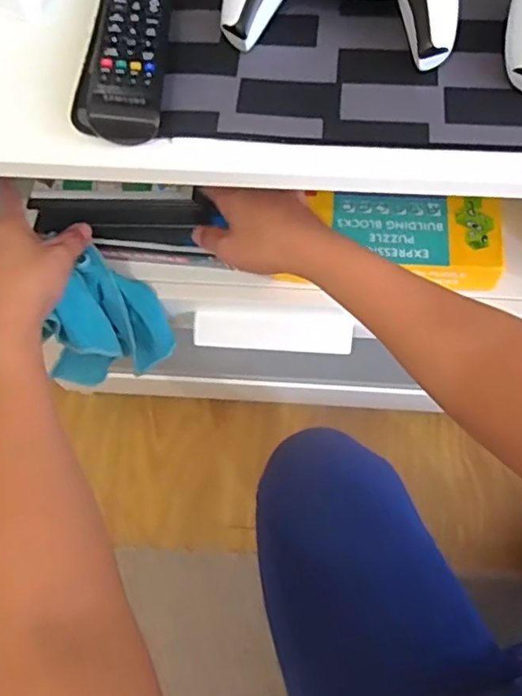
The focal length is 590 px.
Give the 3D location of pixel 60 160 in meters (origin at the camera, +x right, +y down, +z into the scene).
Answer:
(-0.128, -0.121, 0.390)

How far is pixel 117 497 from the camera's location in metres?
0.818

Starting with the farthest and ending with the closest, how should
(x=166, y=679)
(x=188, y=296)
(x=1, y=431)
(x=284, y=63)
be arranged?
(x=166, y=679) > (x=188, y=296) > (x=284, y=63) > (x=1, y=431)

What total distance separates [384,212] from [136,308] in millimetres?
239

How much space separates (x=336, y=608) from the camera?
53.7cm

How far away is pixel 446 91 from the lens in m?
0.387

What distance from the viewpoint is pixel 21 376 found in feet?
1.288

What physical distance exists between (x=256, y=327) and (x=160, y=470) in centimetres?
35.6

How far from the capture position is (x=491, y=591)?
73.6 centimetres

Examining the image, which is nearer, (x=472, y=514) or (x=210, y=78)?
(x=210, y=78)

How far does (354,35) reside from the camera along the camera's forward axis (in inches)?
16.30

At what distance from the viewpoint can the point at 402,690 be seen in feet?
1.637

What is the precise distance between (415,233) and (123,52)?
272mm

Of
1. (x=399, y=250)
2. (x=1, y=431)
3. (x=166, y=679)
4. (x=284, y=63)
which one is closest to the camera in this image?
(x=1, y=431)

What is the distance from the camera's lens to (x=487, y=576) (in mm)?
741

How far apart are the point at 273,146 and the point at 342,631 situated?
41.6cm

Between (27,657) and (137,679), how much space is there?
0.180 feet

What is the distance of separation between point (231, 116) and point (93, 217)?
0.194 meters

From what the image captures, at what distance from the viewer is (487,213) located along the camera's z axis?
0.513 m

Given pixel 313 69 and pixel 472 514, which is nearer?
pixel 313 69

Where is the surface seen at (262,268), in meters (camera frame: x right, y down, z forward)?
(0.002, -0.058, 0.432)

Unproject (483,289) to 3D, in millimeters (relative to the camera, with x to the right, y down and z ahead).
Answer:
(200, -53, 520)

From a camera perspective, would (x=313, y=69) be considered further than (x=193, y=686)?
No
